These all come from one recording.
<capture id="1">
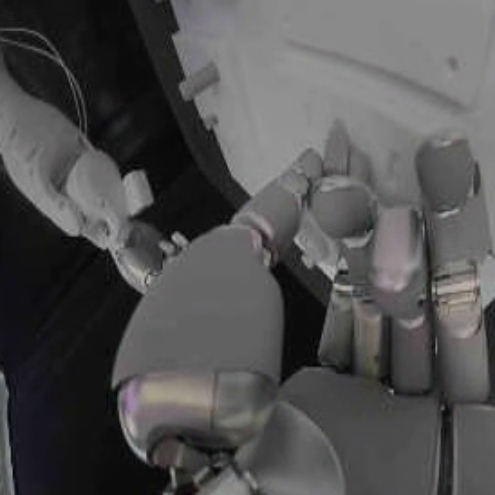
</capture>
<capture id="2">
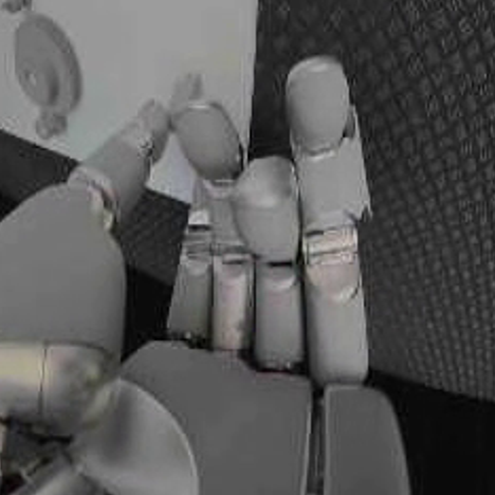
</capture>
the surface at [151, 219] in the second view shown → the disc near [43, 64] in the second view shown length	13.5cm
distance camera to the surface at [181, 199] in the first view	137.5cm
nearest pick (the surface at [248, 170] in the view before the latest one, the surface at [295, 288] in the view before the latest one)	the surface at [248, 170] in the view before the latest one
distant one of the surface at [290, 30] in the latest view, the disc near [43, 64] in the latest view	the disc near [43, 64] in the latest view
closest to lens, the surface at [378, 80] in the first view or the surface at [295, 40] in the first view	the surface at [378, 80] in the first view
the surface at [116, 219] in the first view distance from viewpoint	34.0cm
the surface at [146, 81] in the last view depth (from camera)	14.2cm
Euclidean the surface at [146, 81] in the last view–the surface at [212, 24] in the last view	5.1cm
